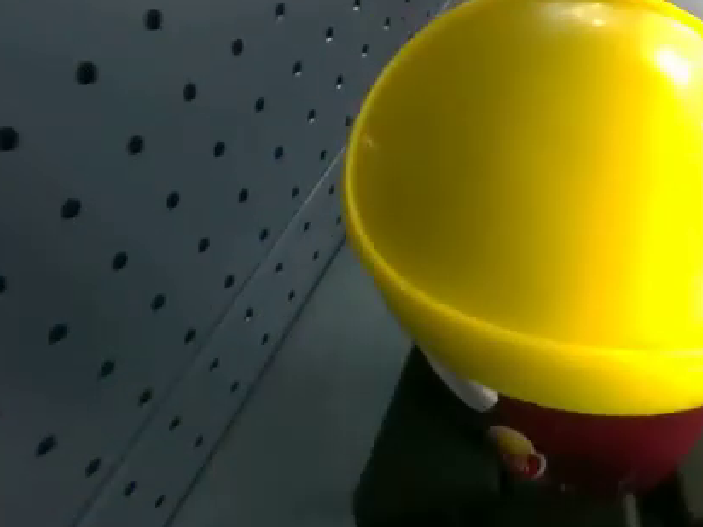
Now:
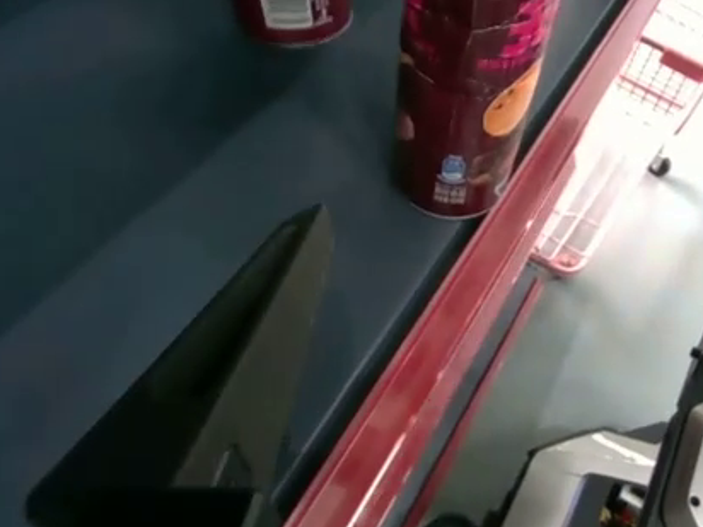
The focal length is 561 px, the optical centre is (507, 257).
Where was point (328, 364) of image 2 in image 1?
out of view
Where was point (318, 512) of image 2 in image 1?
out of view
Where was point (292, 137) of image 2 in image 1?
out of view
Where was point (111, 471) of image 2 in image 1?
on the gripper
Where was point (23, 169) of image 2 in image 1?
out of view
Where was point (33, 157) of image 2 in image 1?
out of view
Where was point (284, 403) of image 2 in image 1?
on the gripper
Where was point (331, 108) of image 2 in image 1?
out of view
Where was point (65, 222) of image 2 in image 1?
out of view
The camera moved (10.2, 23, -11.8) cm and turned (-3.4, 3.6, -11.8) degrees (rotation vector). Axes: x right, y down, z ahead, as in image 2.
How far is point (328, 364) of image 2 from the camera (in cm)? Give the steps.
In image 1: out of view, so can't triangulate
Estimated depth ≈ 25.3 cm
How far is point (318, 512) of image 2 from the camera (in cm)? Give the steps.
In image 1: out of view, so can't triangulate
Estimated depth ≈ 22.8 cm
